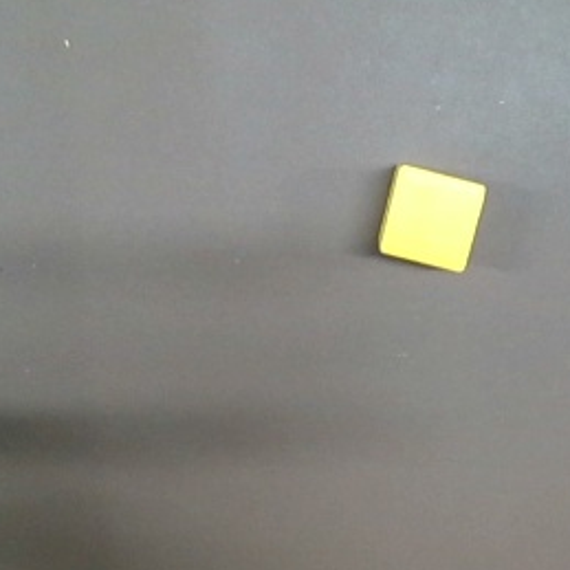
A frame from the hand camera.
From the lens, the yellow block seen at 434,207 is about 47.5 cm away.
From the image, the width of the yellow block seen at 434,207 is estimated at 5.0 cm.
